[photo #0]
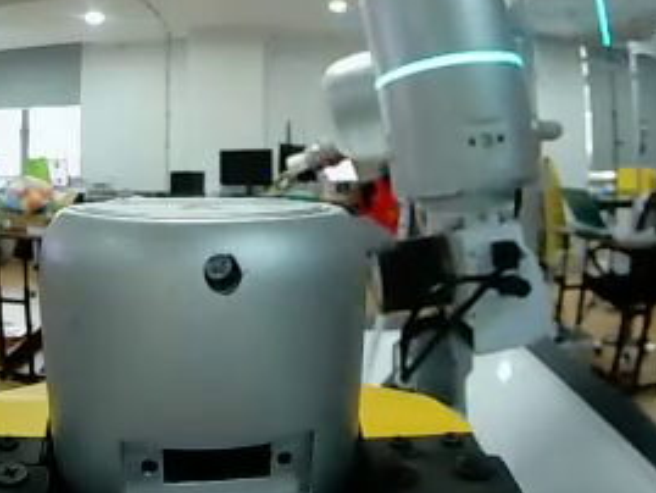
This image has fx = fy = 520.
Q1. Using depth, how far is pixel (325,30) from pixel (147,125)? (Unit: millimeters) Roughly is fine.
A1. 2023

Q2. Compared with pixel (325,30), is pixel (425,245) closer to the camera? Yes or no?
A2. Yes.

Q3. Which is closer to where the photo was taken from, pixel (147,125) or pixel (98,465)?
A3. pixel (98,465)

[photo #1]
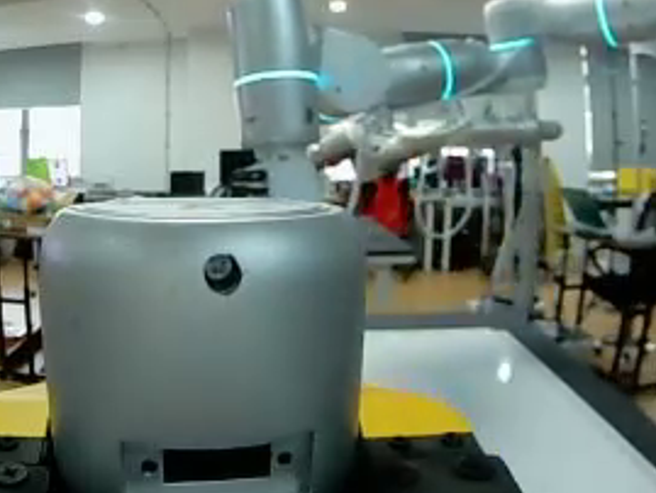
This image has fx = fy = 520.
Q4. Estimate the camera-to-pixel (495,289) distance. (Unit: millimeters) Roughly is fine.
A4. 2335

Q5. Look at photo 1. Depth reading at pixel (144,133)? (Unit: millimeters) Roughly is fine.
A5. 4747

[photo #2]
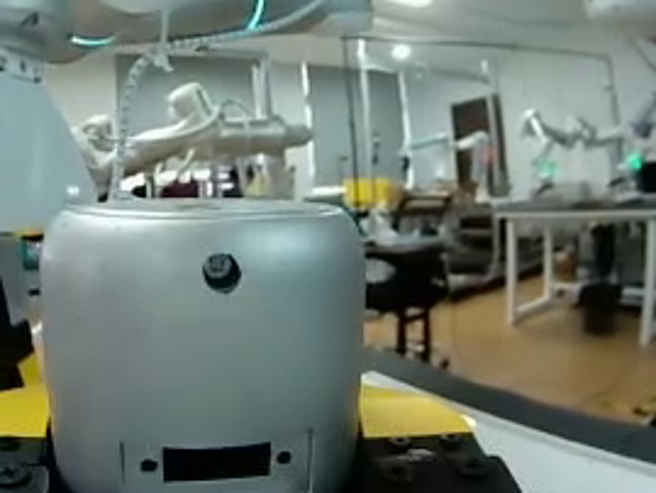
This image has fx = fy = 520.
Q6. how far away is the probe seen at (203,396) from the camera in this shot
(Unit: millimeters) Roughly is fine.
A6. 67

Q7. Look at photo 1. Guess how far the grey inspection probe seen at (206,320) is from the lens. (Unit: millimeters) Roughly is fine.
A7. 66

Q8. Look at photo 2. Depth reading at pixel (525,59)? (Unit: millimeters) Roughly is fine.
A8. 5000

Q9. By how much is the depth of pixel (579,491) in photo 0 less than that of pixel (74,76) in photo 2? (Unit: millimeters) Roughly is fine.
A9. 3607

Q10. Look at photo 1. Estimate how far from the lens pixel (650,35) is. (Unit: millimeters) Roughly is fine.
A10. 631

